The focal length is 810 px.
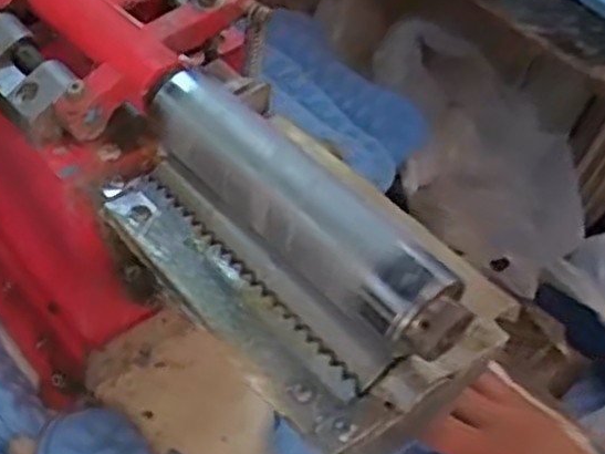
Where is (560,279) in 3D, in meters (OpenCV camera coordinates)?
(0.245, 0.053, 0.906)

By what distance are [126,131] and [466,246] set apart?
36.0 centimetres

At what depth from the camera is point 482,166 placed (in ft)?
2.382

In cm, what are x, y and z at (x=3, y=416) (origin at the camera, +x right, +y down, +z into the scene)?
(-18.3, 11.7, 47.4)

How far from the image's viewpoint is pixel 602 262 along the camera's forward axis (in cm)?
96.6

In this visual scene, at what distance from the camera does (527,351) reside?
0.659 meters

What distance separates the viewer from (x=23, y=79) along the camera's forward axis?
1.333 ft

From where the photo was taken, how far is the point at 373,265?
330 mm

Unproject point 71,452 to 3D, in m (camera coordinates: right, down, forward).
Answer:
(-0.140, 0.137, 0.476)

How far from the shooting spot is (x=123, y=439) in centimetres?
50.1

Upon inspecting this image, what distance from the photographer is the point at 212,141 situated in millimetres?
372

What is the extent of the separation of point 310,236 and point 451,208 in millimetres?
379

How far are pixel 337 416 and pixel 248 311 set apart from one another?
6.0cm

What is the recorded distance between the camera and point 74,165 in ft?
1.313

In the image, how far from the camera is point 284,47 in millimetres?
728

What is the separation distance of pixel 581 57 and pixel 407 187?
7.01 inches
